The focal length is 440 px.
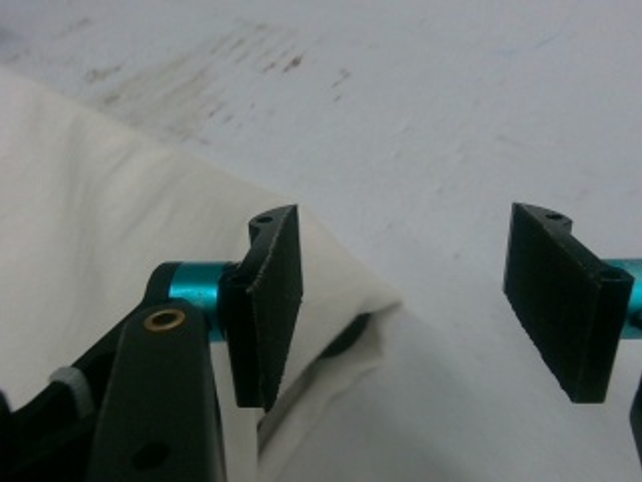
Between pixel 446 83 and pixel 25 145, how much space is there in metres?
0.220

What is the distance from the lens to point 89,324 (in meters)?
0.164

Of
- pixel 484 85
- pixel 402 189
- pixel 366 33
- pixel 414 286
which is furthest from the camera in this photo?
pixel 366 33

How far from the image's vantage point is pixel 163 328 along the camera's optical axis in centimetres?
7.0

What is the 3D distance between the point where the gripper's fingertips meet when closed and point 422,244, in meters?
0.058

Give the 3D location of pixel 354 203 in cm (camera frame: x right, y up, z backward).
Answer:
(1.4, 1.5, -18.1)

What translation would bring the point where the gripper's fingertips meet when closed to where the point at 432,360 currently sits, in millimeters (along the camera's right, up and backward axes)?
(17, -32, -28)

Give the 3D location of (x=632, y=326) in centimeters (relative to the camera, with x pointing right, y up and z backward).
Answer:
(5.6, -1.5, -7.3)

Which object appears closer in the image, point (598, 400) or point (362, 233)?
point (598, 400)

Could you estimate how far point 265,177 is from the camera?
197 millimetres

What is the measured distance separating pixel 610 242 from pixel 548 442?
0.080 metres

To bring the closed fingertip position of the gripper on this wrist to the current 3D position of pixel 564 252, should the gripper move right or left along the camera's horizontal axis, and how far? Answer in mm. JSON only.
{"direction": "right", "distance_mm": 27}

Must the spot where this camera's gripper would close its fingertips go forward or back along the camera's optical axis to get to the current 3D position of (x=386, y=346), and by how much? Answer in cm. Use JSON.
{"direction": "forward", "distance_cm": 3.3}

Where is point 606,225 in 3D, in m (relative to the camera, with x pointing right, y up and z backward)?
(0.110, 0.006, -0.158)

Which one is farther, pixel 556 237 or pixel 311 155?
pixel 311 155

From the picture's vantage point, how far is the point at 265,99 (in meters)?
0.233

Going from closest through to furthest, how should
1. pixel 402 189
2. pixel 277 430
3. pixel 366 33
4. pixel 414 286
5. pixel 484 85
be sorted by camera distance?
pixel 277 430, pixel 414 286, pixel 402 189, pixel 484 85, pixel 366 33

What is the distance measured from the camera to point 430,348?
0.141m

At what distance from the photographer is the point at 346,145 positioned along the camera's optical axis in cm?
20.3

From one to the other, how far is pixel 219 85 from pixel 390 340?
6.90 inches

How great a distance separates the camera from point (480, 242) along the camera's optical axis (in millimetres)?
162

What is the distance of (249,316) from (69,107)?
0.235 meters

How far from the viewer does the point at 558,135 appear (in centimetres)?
18.9

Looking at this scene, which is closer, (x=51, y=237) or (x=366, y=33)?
(x=51, y=237)

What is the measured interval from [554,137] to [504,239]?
6.5 centimetres

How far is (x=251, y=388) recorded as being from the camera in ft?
0.257

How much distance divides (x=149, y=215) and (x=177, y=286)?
0.122 m
